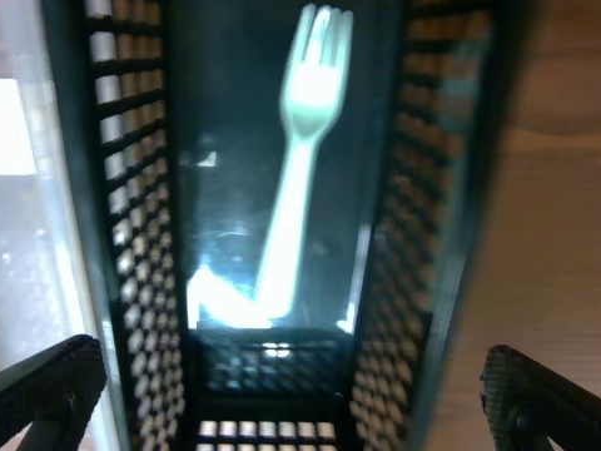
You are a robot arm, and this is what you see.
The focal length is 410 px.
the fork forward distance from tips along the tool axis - 131 mm
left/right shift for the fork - Right 12 mm
